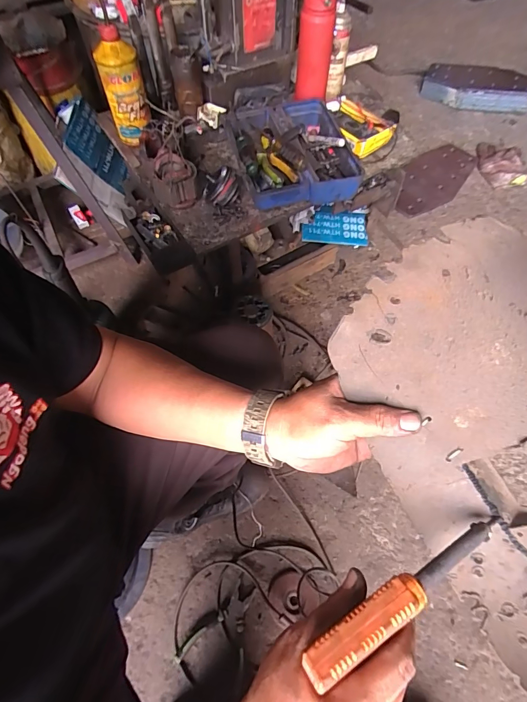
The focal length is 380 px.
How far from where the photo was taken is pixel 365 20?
201.2 centimetres

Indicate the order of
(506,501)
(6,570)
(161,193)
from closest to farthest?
(6,570), (506,501), (161,193)

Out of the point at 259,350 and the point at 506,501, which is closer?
the point at 506,501

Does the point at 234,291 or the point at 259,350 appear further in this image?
the point at 234,291

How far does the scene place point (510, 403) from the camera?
0.829 ft

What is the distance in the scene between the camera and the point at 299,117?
36.16 inches

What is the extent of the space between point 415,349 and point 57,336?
29.0 centimetres

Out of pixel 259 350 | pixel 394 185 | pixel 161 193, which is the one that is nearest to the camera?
pixel 259 350

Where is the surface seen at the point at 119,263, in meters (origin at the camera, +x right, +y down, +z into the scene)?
(-0.422, -0.257, 1.128)

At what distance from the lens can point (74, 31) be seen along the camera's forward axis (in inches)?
43.09

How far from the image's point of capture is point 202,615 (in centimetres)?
72.2

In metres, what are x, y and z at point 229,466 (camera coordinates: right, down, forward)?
(-0.049, 0.167, 0.555)

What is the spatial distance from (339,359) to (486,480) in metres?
0.142

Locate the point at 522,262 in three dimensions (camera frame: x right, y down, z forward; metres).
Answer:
(0.129, -0.044, 0.192)

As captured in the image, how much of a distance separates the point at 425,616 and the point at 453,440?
0.637 m

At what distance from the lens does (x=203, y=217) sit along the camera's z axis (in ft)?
2.632

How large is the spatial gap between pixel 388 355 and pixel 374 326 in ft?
0.083

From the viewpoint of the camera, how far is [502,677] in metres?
0.681

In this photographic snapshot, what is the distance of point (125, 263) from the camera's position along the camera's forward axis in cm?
112.4

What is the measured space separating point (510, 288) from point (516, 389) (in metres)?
0.072

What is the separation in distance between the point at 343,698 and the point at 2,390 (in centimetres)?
29.1

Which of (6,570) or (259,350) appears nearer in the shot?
(6,570)

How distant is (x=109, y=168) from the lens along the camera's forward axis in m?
1.167
